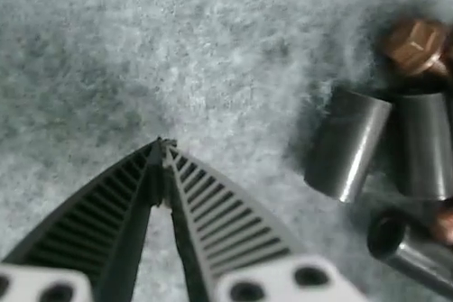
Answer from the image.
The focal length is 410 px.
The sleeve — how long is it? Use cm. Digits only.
3.3
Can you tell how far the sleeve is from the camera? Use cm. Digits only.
12.6
